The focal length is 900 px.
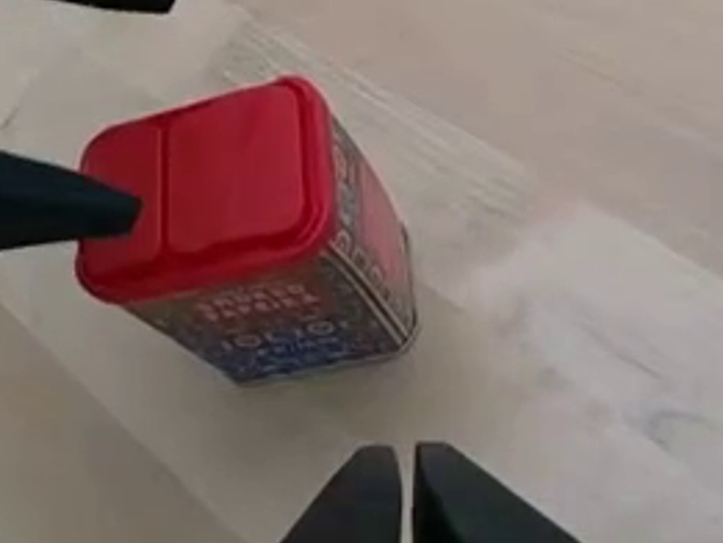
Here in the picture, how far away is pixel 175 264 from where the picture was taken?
0.663ft

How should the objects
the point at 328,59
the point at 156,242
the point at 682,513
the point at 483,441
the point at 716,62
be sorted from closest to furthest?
the point at 156,242
the point at 682,513
the point at 483,441
the point at 716,62
the point at 328,59

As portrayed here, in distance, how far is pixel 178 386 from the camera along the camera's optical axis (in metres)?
0.284

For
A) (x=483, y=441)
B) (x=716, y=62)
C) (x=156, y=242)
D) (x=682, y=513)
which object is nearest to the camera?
(x=156, y=242)

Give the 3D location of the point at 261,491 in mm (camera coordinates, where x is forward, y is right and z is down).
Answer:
(261, -30, 66)

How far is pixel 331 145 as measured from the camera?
206 millimetres

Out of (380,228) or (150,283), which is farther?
(380,228)

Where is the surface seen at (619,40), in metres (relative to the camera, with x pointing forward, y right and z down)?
(0.280, 0.078, -0.070)

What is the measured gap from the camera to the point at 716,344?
0.238 m

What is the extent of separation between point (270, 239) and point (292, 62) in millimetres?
138

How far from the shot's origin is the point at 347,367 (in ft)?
0.879

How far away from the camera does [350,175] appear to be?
0.711 ft

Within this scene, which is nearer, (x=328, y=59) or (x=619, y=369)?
(x=619, y=369)

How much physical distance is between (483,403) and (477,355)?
0.046 feet

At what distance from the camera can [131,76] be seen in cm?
34.0

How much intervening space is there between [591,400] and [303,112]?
109 mm

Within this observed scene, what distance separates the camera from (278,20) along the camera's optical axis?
0.327 m

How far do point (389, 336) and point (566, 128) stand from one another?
0.277ft

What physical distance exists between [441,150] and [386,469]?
0.201m

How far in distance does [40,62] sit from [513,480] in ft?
0.828

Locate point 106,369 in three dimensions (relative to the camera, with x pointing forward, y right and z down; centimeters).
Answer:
(29.4, -8.6, 3.3)

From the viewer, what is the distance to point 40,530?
0.917 feet

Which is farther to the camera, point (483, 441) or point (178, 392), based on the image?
point (178, 392)
